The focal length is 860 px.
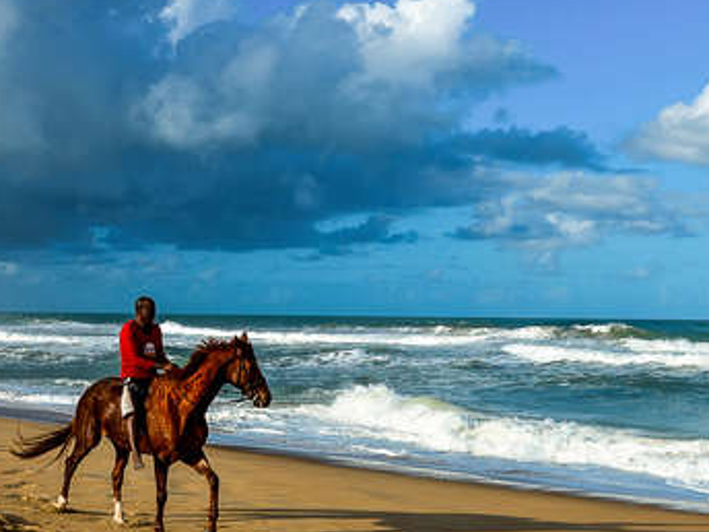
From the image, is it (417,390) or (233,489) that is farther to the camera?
(417,390)

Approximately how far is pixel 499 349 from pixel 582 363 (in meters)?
8.96

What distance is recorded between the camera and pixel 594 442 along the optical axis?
14035mm

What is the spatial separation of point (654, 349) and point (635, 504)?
35633 mm

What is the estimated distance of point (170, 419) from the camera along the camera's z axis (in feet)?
23.9

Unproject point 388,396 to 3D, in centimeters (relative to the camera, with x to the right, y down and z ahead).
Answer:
(80, 304, 1983)

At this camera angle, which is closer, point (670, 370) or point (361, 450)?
point (361, 450)

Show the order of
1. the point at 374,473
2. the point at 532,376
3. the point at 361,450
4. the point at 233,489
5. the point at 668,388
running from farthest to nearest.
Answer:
the point at 532,376 → the point at 668,388 → the point at 361,450 → the point at 374,473 → the point at 233,489

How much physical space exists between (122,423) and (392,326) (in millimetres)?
71296

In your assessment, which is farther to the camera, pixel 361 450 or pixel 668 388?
pixel 668 388

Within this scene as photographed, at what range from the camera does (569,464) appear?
13.0m

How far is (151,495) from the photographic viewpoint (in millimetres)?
9411

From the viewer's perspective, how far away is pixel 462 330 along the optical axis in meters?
61.9

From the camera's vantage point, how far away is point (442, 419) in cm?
1734

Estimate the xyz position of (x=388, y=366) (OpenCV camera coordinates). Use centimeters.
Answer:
(129, 373, 3189)

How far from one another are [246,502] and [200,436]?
214cm

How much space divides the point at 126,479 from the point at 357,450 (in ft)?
15.1

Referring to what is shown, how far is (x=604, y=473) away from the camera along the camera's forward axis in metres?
12.1

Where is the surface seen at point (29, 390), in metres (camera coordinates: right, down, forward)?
(-8.58, 3.35, 23.87)

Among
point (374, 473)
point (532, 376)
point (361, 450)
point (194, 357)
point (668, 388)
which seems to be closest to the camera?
point (194, 357)

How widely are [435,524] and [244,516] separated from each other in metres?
1.87

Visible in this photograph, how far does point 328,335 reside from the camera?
61724 millimetres

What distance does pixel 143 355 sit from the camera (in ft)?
25.2
